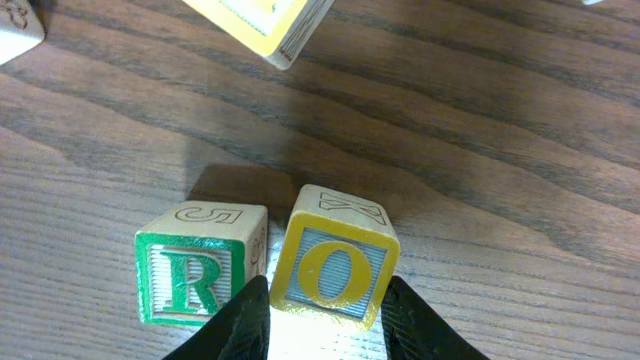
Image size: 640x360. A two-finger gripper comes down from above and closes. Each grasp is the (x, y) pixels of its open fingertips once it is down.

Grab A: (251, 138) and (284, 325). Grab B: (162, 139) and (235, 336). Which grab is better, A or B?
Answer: B

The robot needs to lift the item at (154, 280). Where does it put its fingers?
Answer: [[182, 155], [232, 321]]

